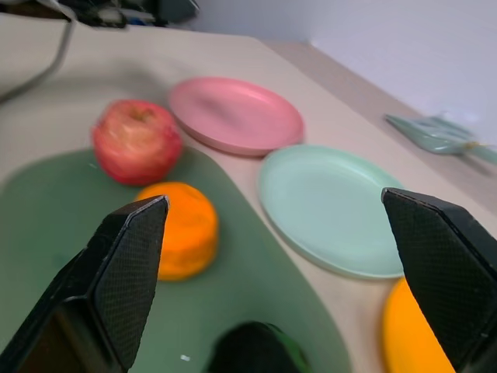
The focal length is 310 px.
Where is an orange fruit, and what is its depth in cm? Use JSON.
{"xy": [190, 232], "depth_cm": 21.6}
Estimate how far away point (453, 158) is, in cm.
54.9
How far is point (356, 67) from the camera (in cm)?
74.9
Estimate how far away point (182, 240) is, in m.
0.210
